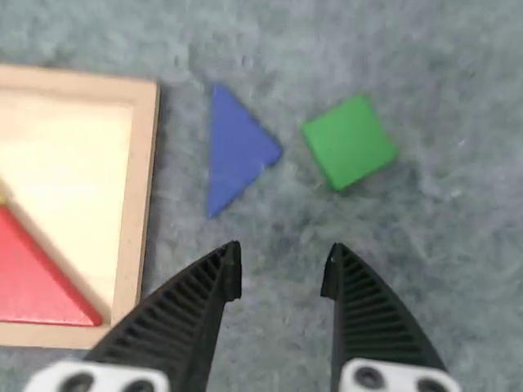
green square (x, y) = (x=349, y=141)
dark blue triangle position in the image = (x=235, y=150)
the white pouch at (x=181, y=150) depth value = Not in view.
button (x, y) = Not in view.
